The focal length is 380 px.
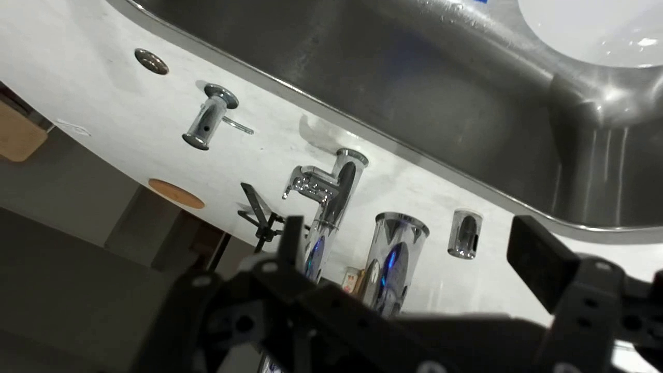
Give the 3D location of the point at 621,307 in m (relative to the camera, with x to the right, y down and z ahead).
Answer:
(0.069, 0.029, 0.092)

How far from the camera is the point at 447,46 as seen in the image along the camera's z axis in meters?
0.561

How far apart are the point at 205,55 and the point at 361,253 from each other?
2.563 feet

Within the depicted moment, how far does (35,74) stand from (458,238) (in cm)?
83.1

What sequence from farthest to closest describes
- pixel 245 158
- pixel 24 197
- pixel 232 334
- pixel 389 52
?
1. pixel 24 197
2. pixel 245 158
3. pixel 389 52
4. pixel 232 334

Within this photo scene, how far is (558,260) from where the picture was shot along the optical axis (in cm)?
12.6

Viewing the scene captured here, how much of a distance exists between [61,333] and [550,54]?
777.9 cm

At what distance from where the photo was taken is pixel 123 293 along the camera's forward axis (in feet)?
21.782

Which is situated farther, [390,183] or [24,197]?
[24,197]

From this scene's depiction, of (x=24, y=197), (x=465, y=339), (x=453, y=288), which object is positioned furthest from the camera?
(x=24, y=197)

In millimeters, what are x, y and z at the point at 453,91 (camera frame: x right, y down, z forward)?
(174, -141, 556)

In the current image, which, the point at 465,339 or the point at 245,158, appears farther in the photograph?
the point at 245,158

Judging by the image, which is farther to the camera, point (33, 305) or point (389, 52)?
point (33, 305)

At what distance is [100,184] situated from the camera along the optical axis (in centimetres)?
529.6

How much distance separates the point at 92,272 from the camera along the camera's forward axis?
6.522 meters

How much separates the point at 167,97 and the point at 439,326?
2.034 ft

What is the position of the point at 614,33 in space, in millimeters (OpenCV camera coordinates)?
(355, -195, 483)

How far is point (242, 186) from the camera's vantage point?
34.95 inches

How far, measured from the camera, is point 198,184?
1066 mm

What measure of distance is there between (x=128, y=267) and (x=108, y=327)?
1022 mm

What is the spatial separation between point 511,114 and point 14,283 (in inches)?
308.91

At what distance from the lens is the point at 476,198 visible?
547 mm

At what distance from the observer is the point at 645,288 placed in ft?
0.373
